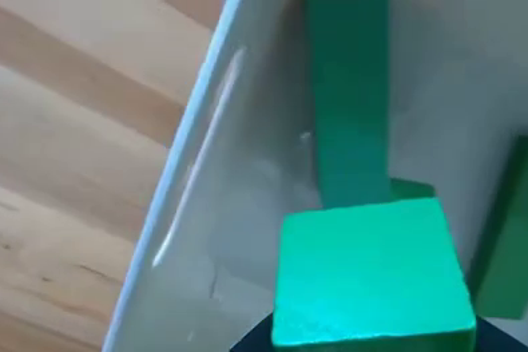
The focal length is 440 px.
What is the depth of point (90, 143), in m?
0.158
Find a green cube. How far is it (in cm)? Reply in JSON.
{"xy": [373, 335], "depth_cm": 6.7}
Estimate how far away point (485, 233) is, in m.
0.180
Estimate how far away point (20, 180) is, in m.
0.162
